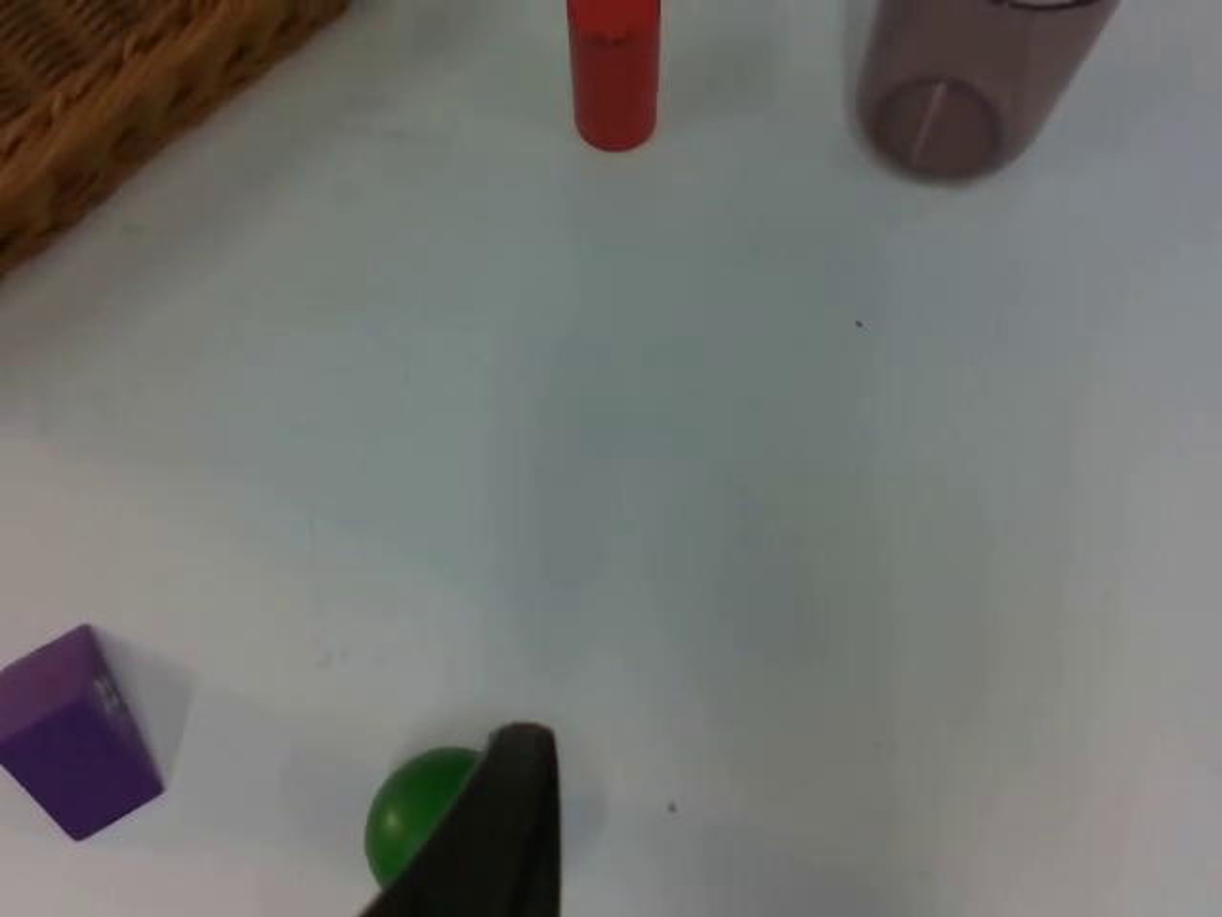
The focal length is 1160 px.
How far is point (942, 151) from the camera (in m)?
0.386
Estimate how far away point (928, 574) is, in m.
0.362
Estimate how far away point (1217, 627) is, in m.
0.355
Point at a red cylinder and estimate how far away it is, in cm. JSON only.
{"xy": [615, 73], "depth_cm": 37.2}
